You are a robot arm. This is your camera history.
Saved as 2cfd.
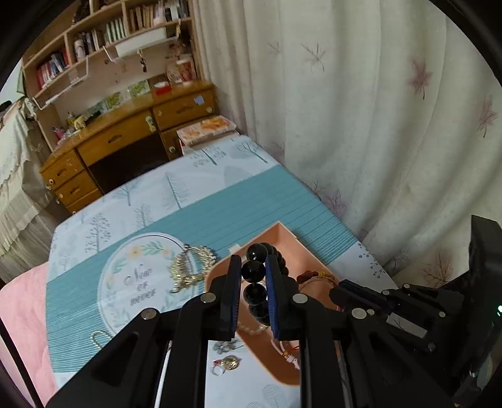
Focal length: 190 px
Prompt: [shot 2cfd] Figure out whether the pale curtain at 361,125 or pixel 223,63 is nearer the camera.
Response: The pale curtain at 361,125.

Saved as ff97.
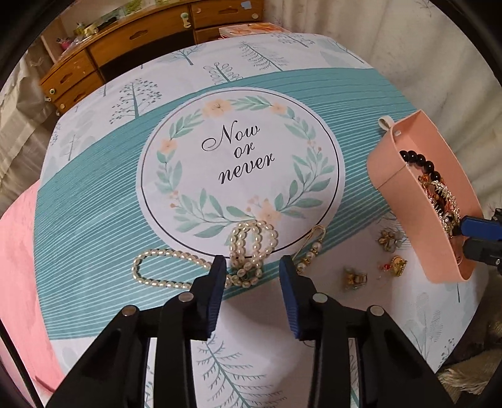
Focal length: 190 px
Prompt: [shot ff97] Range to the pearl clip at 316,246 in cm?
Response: 13.8 cm.

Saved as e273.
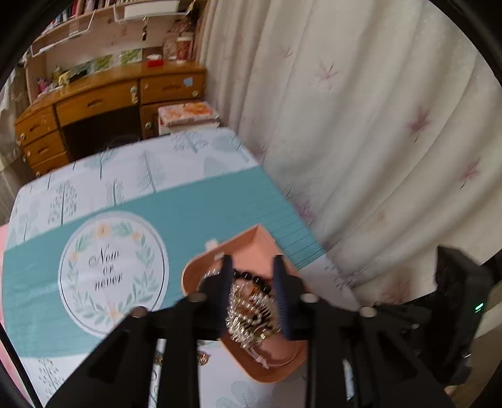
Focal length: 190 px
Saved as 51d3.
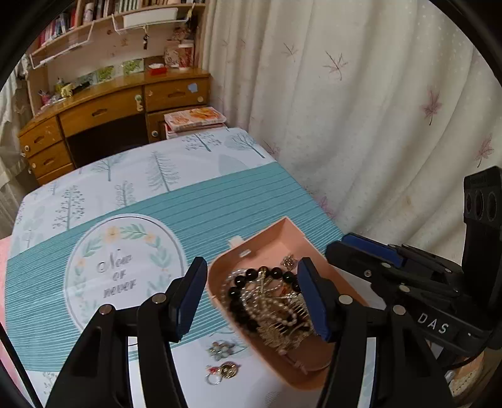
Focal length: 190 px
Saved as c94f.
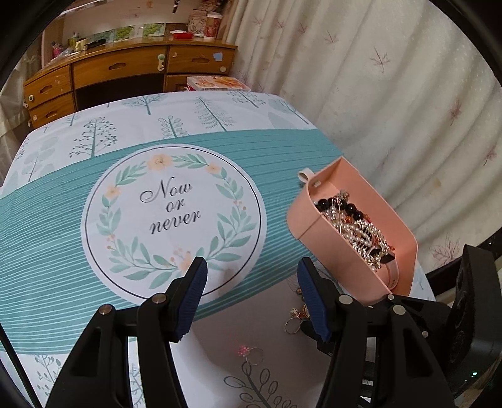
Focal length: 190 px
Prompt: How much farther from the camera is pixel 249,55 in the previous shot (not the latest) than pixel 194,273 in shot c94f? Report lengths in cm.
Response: 41.8 cm.

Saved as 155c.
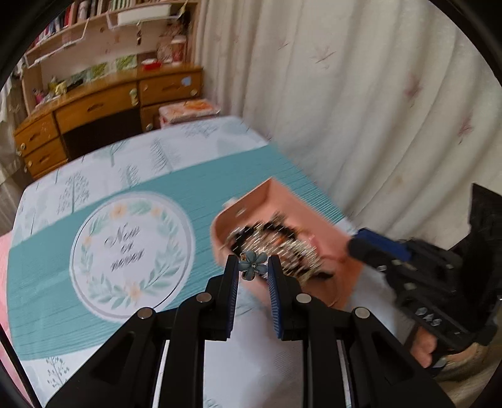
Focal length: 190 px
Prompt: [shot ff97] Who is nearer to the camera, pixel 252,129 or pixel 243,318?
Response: Pixel 243,318.

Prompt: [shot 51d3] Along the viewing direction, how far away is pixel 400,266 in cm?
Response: 11.9 cm.

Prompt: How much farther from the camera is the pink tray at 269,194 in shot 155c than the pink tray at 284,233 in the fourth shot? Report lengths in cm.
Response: 3.8 cm.

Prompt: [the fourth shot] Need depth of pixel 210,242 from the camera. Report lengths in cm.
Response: 25.7 cm.

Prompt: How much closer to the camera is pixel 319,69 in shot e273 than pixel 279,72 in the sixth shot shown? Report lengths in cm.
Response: 17.5 cm.

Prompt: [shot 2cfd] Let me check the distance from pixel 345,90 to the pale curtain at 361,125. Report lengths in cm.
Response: 7.5 cm.

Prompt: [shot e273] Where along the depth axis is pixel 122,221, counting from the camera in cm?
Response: 26.7 cm.

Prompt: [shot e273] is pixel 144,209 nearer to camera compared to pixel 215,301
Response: No.

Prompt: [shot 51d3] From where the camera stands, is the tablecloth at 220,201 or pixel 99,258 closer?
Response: Pixel 99,258.

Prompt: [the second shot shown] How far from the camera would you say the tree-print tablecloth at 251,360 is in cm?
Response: 11.4 cm.

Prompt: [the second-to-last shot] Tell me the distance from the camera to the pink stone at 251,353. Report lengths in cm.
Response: 12.5 cm.

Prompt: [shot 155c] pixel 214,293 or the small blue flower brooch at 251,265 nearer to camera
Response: Pixel 214,293.

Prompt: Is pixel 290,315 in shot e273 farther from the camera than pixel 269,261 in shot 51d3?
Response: No.

